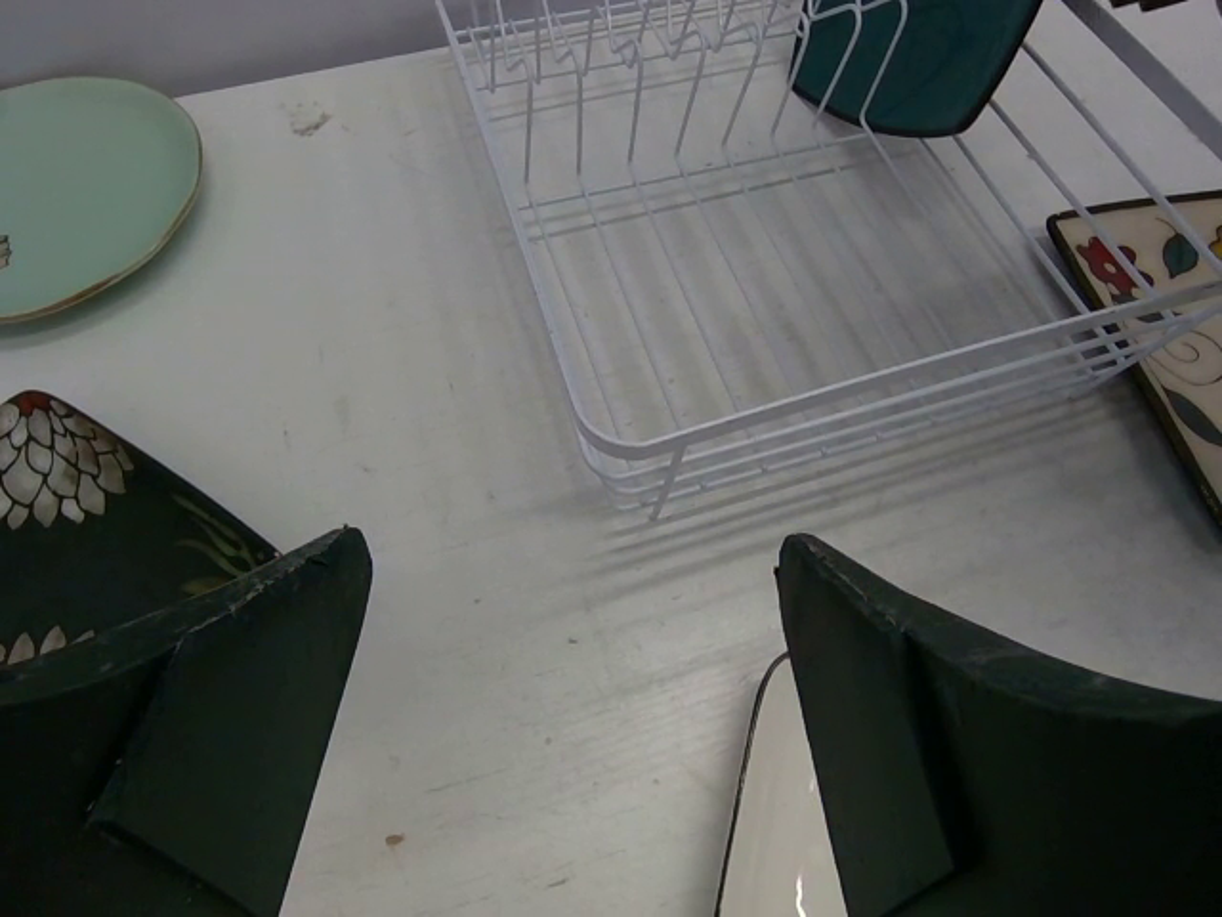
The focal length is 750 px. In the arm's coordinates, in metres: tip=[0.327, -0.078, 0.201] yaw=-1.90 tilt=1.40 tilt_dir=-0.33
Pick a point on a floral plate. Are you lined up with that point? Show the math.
Floral plate: pixel (1177, 377)
Going straight down, the gripper lands at: (579, 730)
Error right in the image ≈ 0.305 m
Error up in the image ≈ 0.172 m
Image right, in the arm's axes = (cos(yaw), sin(yaw)) = (cos(-1.90), sin(-1.90)) = (-0.323, -0.946)
Image up, in the arm's axes = (-sin(yaw), cos(yaw)) = (0.946, -0.323)
Move = error right × image right + error up × image up = 0.305 × (-0.323, -0.946) + 0.172 × (0.946, -0.323) = (0.064, -0.344) m
Goal = tip + move = (0.327, -0.078) + (0.064, -0.344) = (0.391, -0.422) m
Length of the move = √(0.064² + (-0.344)²) = 0.350 m
Lined up (within 0.02 m)? 0.350 ≥ 0.02, so no
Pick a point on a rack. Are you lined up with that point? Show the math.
Rack: pixel (778, 287)
Going straight down, the gripper lands at: (579, 730)
Error right in the image ≈ 0.108 m
Error up in the image ≈ 0.240 m
Image right, in the arm's axes = (cos(yaw), sin(yaw)) = (cos(-1.90), sin(-1.90)) = (-0.323, -0.946)
Image up, in the arm's axes = (-sin(yaw), cos(yaw)) = (0.946, -0.323)
Move = error right × image right + error up × image up = 0.108 × (-0.323, -0.946) + 0.240 × (0.946, -0.323) = (0.192, -0.180) m
Goal = tip + move = (0.327, -0.078) + (0.192, -0.180) = (0.519, -0.258) m
Length of the move = √(0.192² + (-0.180)²) = 0.263 m
Lined up (within 0.02 m)? 0.263 ≥ 0.02, so no
